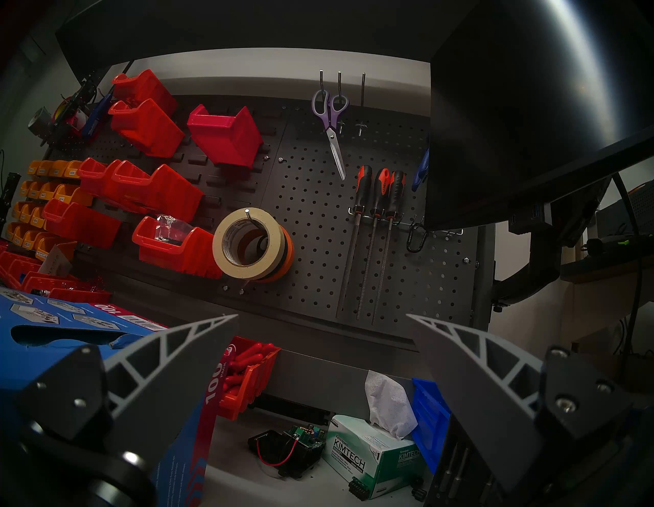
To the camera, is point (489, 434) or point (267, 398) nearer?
point (489, 434)

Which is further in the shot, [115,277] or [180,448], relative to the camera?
[115,277]

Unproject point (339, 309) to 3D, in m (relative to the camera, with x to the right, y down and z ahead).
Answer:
(0.031, 0.108, 0.463)

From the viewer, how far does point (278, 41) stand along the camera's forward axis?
2.015 feet

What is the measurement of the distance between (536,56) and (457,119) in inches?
5.48

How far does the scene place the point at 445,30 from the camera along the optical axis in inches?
18.67

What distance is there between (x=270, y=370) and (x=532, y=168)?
44.9cm

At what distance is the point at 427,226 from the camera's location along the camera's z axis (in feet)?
1.16

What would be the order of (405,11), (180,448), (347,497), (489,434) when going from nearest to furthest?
(489,434) < (180,448) < (347,497) < (405,11)

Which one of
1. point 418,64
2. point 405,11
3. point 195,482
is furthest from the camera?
point 418,64

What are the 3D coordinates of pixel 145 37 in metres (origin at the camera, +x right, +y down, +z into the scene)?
(-0.567, -0.685, 0.606)

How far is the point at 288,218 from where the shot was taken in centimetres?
52.1

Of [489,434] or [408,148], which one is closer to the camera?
[489,434]

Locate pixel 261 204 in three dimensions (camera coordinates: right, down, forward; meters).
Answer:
(-0.132, -0.103, 0.534)

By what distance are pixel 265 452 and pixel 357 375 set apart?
0.605 ft

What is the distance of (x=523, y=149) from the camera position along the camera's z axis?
8.34 inches

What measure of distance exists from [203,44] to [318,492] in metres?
1.08

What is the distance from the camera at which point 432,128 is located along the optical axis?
0.39 meters

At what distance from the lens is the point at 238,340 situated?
0.43m

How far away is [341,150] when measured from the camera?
550 millimetres

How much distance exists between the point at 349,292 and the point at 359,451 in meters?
0.26

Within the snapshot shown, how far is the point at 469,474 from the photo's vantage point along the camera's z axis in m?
0.17

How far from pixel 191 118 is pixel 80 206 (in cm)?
29.9
